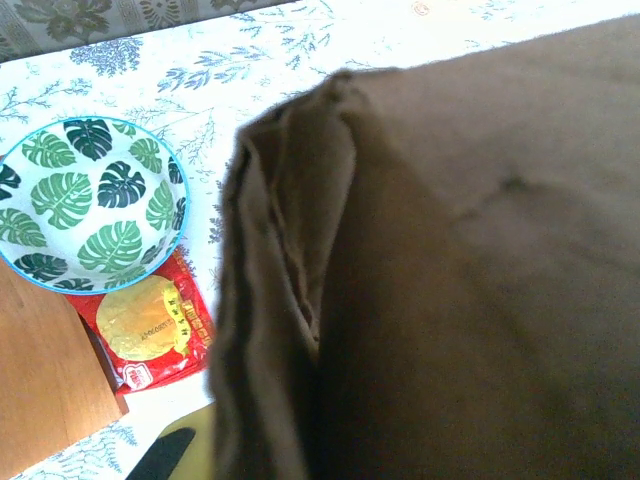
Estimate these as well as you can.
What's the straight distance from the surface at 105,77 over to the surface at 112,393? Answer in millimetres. 256mm
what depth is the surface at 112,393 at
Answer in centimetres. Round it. 27cm
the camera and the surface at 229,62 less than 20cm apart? no
